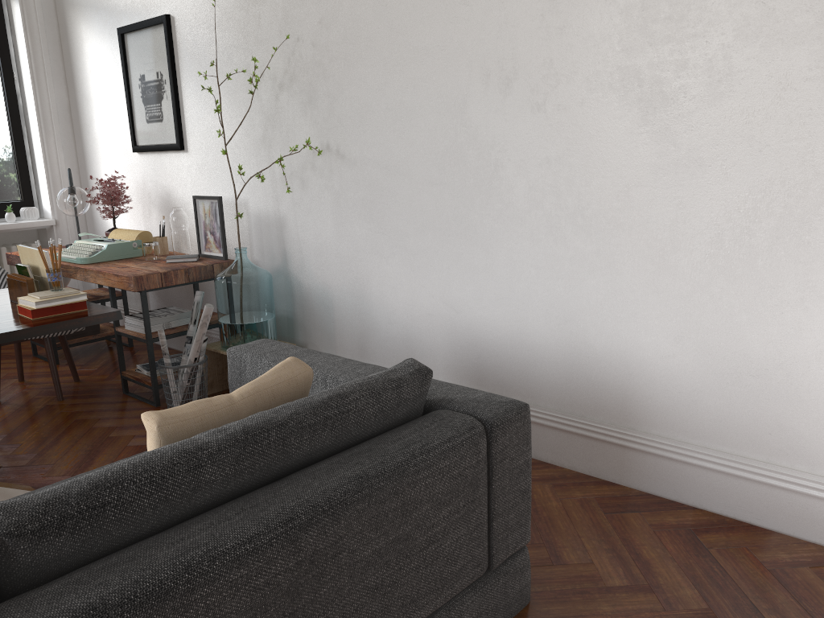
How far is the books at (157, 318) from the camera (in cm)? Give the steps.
Edges: (124, 324), (191, 314)
True size ≈ 38.6 cm
Size in pixels = √((191 − 124)² + (324 − 314)²) = 68 px
Focal length ≈ 710 px
Depth = focal length × true size ÷ size in pixels = 710 × 38.6 ÷ 68 = 403.0 cm
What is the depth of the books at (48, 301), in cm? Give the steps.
Edges: (18, 304), (85, 293)
True size ≈ 27.9 cm
Size in pixels = √((85 − 18)² + (304 − 293)²) = 68 px
Depth = focal length × true size ÷ size in pixels = 710 × 27.9 ÷ 68 = 291.3 cm
